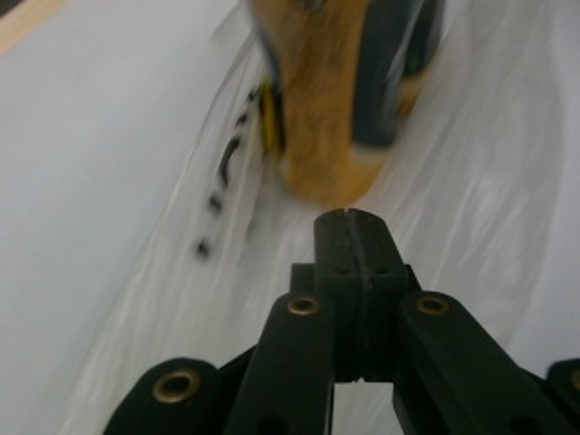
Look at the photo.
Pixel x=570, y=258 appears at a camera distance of 18.6 cm.
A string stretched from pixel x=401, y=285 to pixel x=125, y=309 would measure 15.2 cm.
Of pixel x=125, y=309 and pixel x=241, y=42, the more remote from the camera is pixel x=241, y=42.
